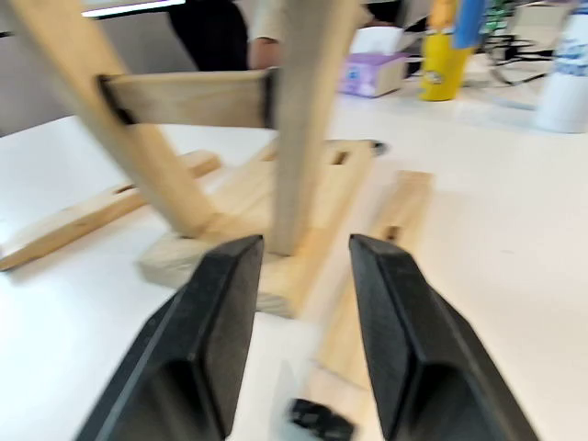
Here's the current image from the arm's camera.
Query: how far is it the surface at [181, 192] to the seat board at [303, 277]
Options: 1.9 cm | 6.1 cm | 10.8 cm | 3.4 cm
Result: 10.8 cm
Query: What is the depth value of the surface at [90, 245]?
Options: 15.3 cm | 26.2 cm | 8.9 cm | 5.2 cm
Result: 26.2 cm
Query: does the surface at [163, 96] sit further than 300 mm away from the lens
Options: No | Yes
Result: No
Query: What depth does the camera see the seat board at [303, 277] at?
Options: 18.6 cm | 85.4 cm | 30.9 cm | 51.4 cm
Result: 18.6 cm
